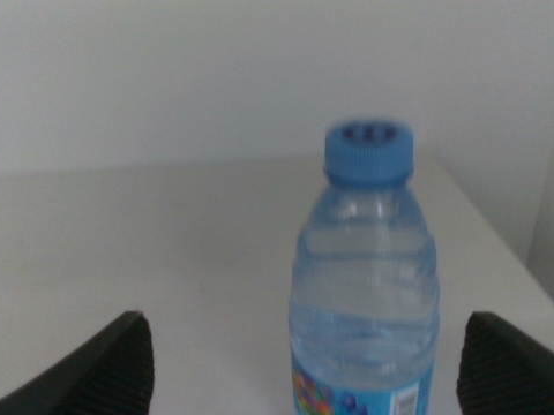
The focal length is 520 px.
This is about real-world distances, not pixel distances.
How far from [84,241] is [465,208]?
317 millimetres

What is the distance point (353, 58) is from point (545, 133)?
0.226 metres

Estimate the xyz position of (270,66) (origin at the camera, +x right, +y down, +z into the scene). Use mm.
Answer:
(-6, -138, 509)

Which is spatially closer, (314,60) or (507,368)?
(507,368)

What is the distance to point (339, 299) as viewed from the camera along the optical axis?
19.0cm

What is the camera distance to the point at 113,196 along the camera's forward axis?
47.6cm

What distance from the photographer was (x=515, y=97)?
53.6 cm

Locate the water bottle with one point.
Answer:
(365,287)

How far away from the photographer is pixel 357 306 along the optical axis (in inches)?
7.44

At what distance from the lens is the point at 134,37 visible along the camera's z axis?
1.612 ft

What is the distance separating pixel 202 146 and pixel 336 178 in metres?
0.382

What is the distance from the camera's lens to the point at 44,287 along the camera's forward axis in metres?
0.368

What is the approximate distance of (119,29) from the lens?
1.602ft

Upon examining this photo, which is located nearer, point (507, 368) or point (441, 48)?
point (507, 368)

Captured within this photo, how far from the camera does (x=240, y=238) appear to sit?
1.359 ft

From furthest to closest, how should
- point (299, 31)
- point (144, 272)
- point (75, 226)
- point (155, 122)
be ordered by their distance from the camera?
point (155, 122), point (299, 31), point (75, 226), point (144, 272)

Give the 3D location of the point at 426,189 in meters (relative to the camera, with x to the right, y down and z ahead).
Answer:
(0.137, -0.016, 0.479)

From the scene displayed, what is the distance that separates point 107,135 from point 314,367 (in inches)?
16.02
